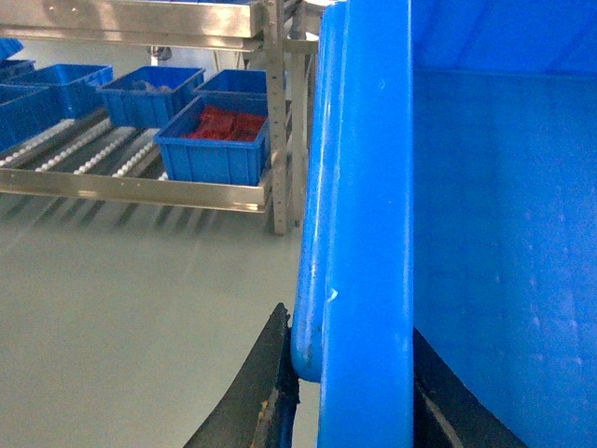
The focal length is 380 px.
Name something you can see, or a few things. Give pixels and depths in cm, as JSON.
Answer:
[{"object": "upright silver post", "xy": [276, 113], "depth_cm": 116.2}]

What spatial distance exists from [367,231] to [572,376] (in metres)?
0.209

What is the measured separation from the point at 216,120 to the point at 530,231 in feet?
4.484

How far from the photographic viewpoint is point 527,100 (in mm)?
258

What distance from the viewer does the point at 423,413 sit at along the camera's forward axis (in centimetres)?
6.5

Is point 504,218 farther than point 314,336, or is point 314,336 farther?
point 504,218

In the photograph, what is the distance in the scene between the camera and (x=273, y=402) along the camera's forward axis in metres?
0.064

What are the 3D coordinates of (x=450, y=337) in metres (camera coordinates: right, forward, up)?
(0.083, 0.217, -0.060)

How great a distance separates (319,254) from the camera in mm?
73

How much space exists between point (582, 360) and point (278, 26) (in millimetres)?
1056

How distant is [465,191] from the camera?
0.241 meters

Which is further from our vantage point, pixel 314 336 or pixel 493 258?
pixel 493 258

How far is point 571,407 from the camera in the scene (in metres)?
0.201

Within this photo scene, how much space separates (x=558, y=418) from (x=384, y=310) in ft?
0.650

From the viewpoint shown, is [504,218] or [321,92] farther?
[504,218]

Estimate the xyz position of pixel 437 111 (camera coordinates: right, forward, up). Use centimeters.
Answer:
(8.9, 25.7, 8.3)

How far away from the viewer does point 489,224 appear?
0.236 m

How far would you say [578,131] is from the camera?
252mm
